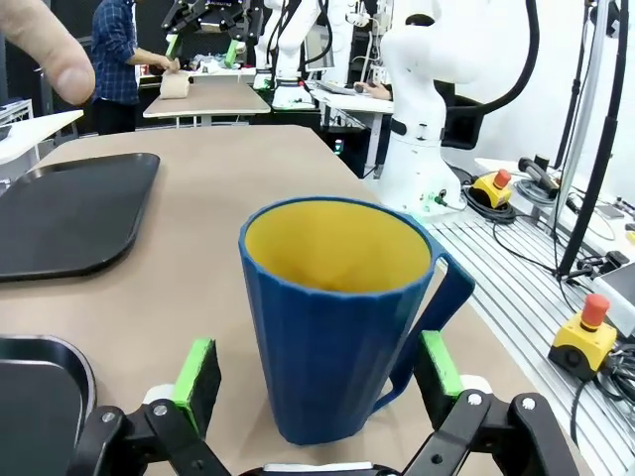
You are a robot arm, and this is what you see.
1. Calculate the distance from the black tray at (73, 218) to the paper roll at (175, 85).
1.710 meters
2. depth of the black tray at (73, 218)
0.366 meters
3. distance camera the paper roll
1.763 meters
